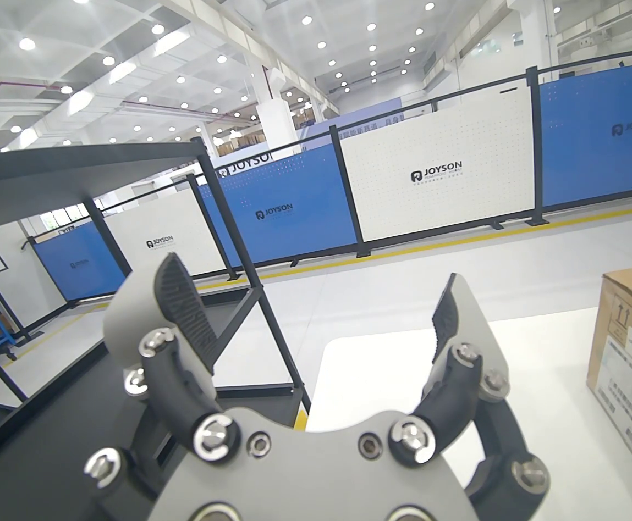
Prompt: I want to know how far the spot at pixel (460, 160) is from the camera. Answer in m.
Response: 2.03 metres

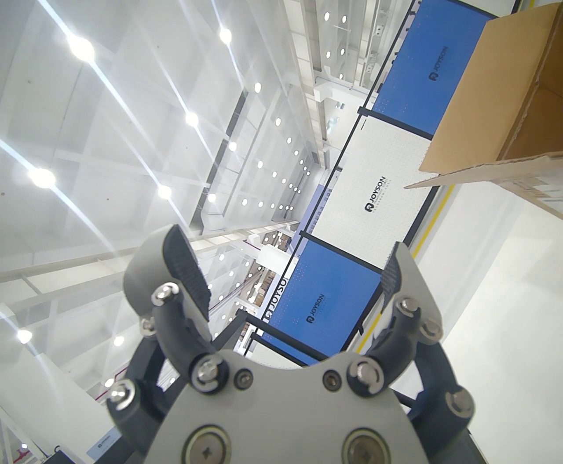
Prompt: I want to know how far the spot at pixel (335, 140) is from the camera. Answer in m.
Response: 13.23 metres

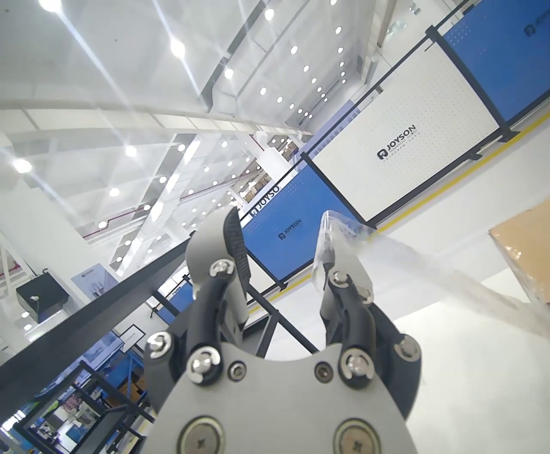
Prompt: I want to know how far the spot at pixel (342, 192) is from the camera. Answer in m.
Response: 2.22 metres

